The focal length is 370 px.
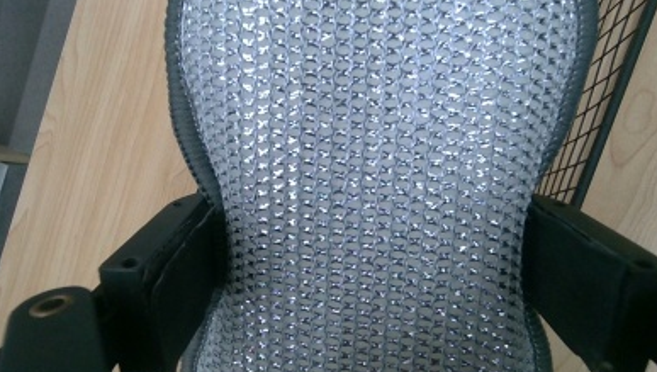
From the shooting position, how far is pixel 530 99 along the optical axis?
0.246ft

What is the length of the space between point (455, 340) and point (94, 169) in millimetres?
366

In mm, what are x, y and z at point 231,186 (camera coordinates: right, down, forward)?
(-21, 0, 79)

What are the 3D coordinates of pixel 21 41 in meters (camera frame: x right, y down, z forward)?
(-1.060, -0.498, 1.251)

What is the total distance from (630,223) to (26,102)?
62.83 inches

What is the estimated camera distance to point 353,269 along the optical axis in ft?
0.259

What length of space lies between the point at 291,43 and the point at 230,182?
0.031 m

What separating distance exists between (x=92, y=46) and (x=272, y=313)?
15.18 inches

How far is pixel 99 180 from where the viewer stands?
341 mm

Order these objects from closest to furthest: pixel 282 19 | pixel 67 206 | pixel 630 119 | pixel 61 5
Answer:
pixel 282 19 < pixel 630 119 < pixel 67 206 < pixel 61 5

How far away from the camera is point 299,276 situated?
0.261 ft

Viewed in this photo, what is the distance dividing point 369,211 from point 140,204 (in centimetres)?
30.4

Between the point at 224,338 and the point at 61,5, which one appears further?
the point at 61,5

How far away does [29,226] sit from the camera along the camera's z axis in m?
0.368

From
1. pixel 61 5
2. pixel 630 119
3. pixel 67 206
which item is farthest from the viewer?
pixel 61 5

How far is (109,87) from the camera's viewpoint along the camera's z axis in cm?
34.4

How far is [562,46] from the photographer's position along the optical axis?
0.074 metres

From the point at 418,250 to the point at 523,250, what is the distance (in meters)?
0.025

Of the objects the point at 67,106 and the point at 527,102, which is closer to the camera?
the point at 527,102

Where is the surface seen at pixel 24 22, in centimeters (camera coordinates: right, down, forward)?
(-104.8, -56.2, 125.2)

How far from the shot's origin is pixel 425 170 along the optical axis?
0.076 meters

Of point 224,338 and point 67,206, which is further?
point 67,206

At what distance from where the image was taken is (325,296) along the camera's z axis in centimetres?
8.0
